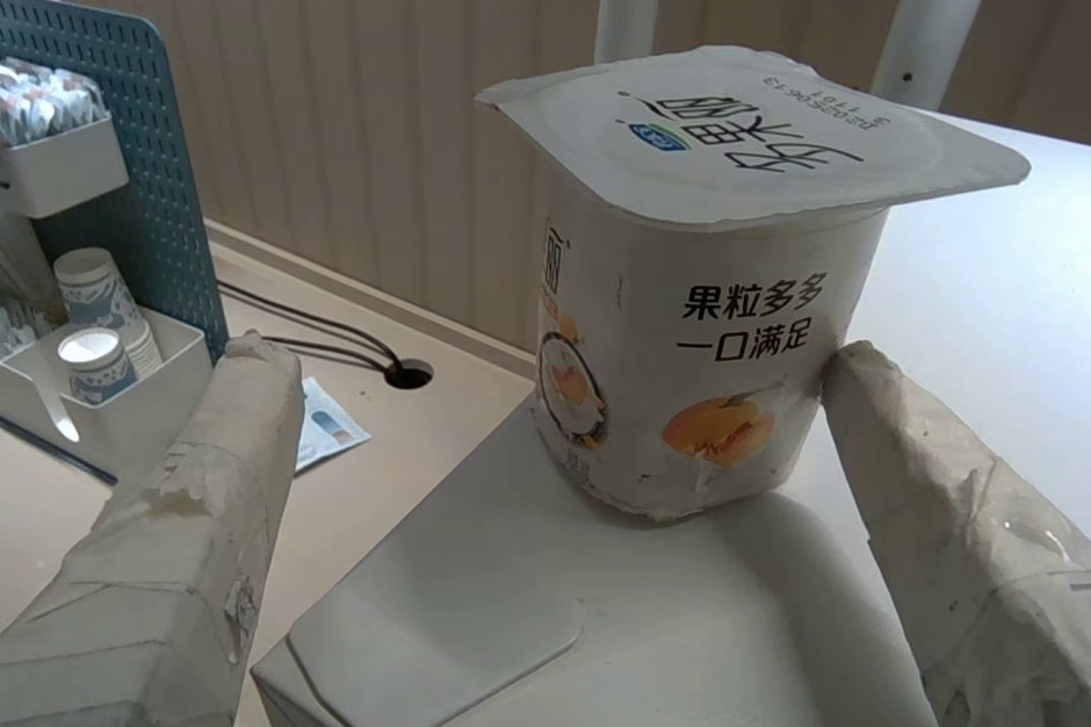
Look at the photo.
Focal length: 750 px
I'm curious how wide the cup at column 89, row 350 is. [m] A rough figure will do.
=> around 0.05 m
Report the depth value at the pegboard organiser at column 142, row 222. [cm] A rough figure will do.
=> around 75 cm
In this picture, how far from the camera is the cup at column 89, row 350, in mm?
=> around 702 mm
